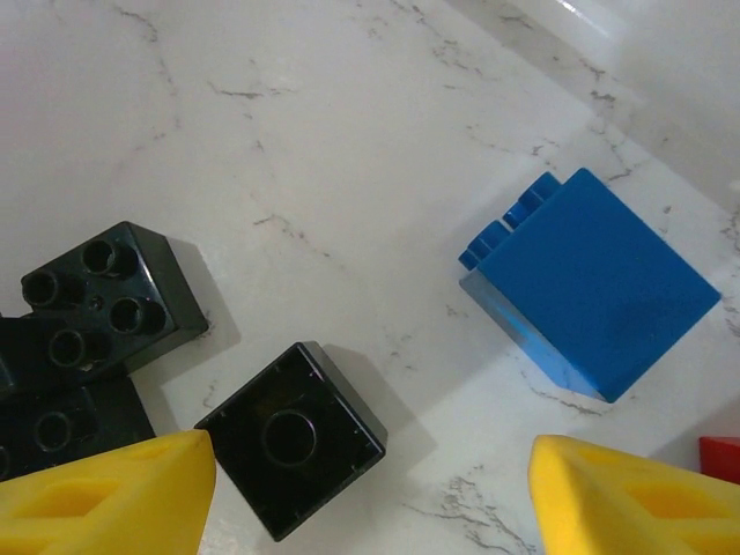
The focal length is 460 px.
If you reflected this image in a mirror held along its side edge, would the reflection show the black square lego at [296, 434] to the right or left of the blue lego at [579, 280]?
1) right
2) left
1
Suppose someone exchanges the positions of the black square lego at [296, 434] and the blue lego at [579, 280]; where would the black square lego at [296, 434] sit relative to the blue lego at [579, 280] in the photo, right or left?
1) left
2) right
2
In a y-up frame laid over the photo, is the y component of the offset vector from the blue lego at [579, 280] toward the black square lego at [296, 434] positive or negative?
1) negative
2) positive
1
